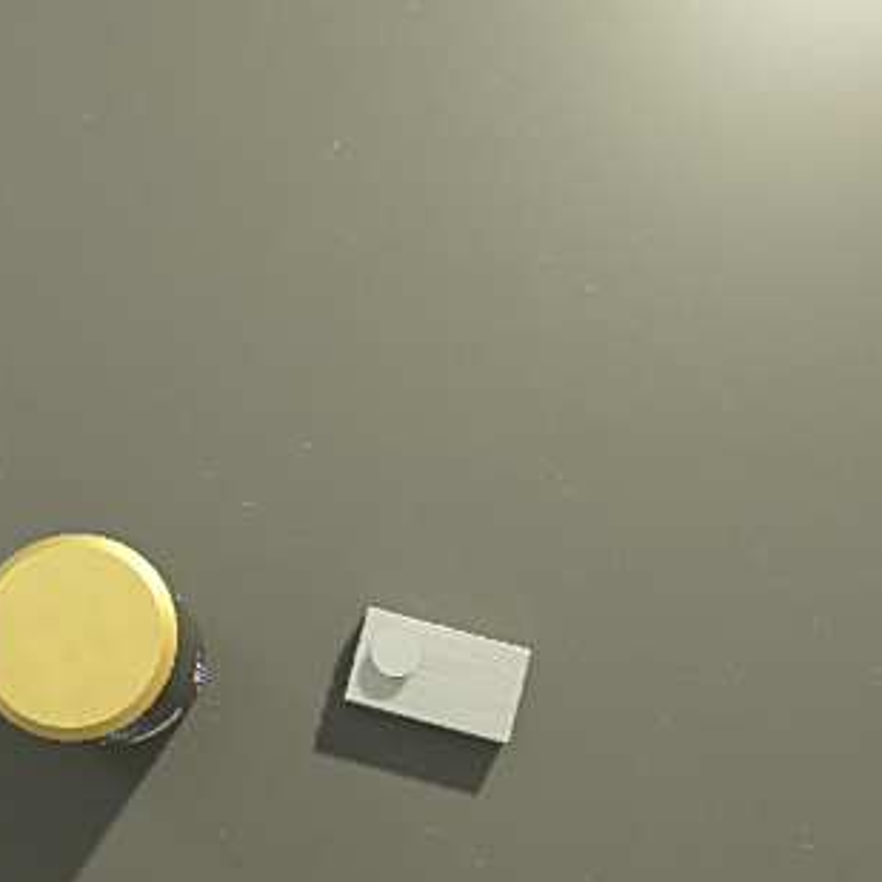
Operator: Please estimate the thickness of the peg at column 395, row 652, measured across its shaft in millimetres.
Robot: 19
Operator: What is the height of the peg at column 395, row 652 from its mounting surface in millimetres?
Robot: 6
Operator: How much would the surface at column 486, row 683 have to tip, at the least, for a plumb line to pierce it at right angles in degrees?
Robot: 0
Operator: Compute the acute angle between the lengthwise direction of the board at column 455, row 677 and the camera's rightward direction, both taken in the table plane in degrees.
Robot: 14
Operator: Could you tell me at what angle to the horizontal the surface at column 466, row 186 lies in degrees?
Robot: 0
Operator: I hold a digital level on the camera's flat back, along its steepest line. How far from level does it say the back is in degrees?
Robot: 14
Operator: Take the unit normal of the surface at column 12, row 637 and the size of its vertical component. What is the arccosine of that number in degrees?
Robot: 0
